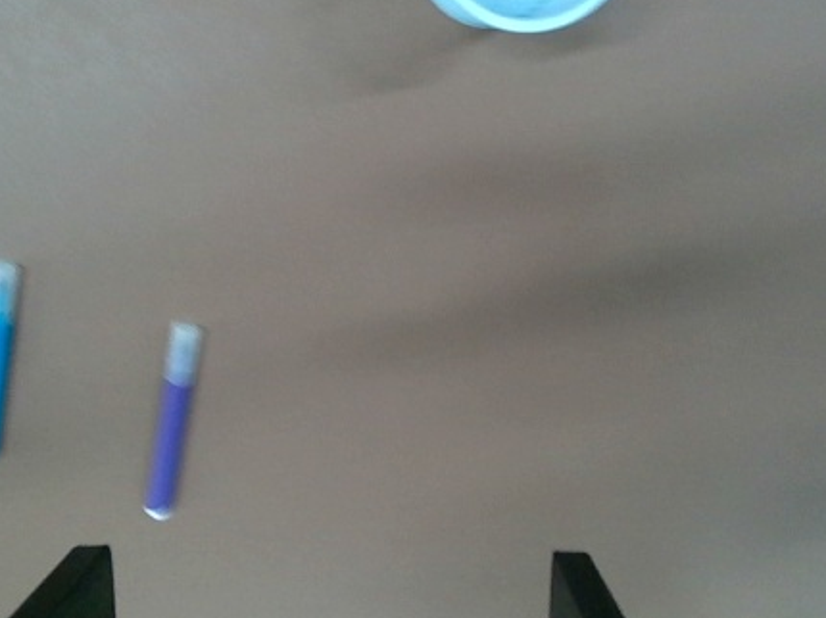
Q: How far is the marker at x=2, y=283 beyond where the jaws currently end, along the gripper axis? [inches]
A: 10.9 inches
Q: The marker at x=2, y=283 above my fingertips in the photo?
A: Yes
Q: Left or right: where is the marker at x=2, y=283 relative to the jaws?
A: Left
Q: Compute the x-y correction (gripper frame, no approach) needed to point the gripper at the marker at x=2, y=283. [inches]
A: 8.4 inches to the left, 1.4 inches up
